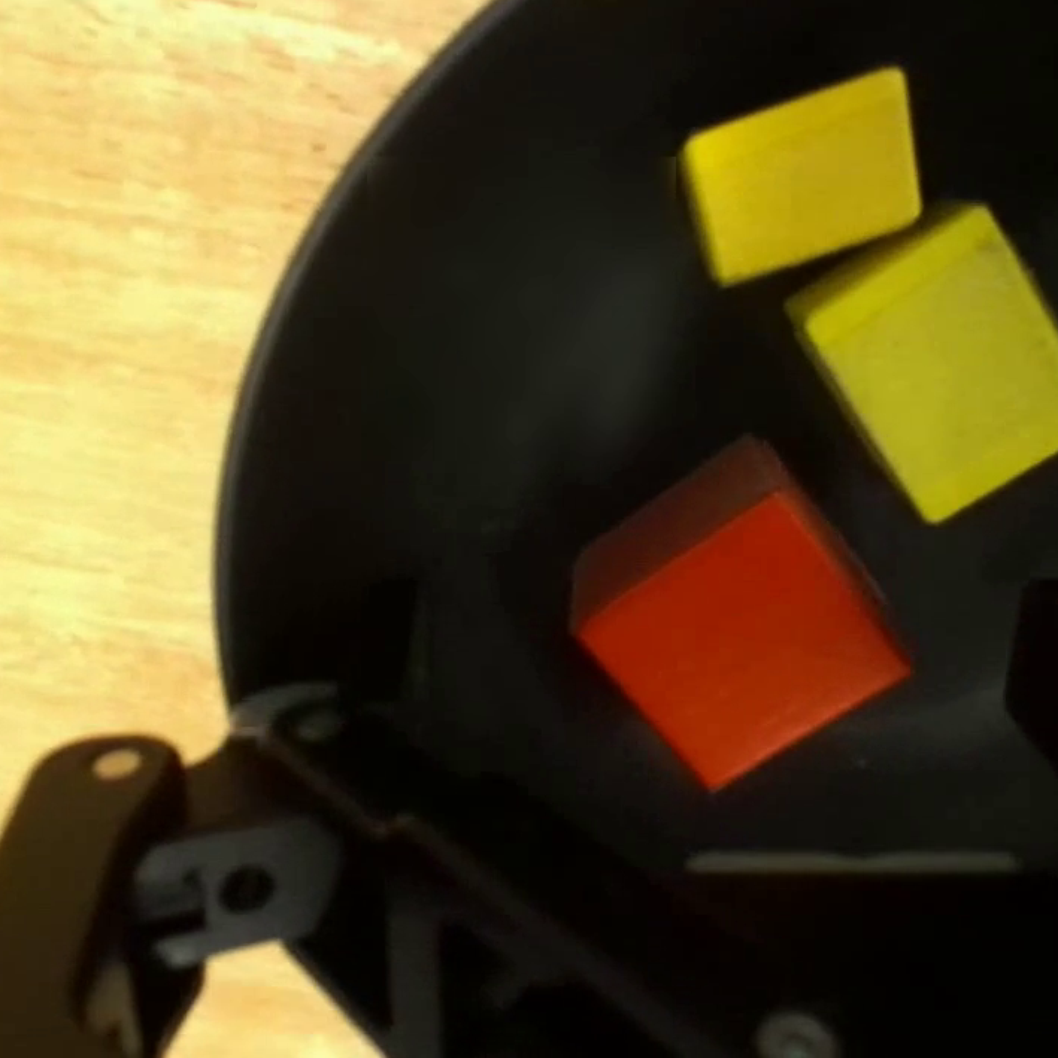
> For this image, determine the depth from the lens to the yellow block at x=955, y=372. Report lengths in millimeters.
Roughly 146 mm
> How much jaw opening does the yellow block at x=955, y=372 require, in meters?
Roughly 0.028 m
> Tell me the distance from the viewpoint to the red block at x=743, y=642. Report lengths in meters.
Roughly 0.149 m
